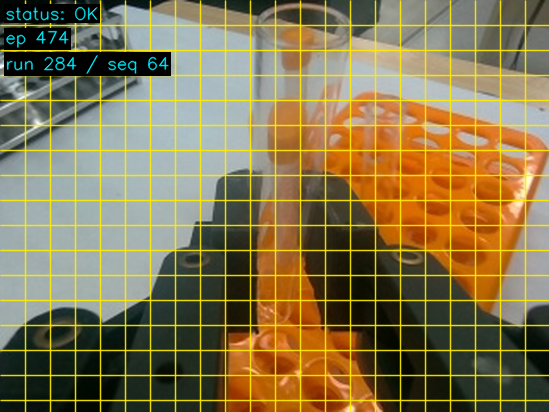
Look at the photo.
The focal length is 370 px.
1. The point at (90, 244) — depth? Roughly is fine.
253 millimetres.
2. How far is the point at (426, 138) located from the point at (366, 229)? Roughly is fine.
186 millimetres.
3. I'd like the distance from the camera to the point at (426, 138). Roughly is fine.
240 millimetres.
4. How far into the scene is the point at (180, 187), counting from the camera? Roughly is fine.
289 millimetres.
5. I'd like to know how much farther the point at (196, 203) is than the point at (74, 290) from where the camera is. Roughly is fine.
49 millimetres.
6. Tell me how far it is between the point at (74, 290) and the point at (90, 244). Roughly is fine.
37 millimetres.
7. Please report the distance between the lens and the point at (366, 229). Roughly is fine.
77 millimetres.
